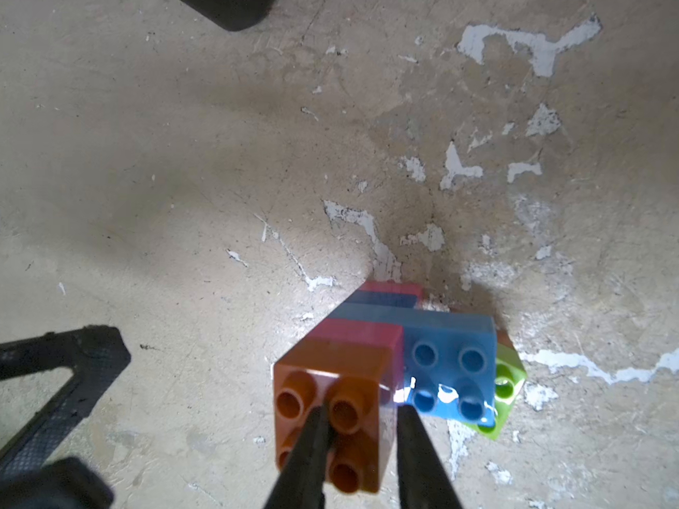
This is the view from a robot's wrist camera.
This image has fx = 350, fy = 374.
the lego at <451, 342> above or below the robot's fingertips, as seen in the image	above
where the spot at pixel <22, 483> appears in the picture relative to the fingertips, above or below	below
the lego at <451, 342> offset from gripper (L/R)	right by 3.1 cm
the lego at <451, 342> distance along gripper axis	3.1 cm
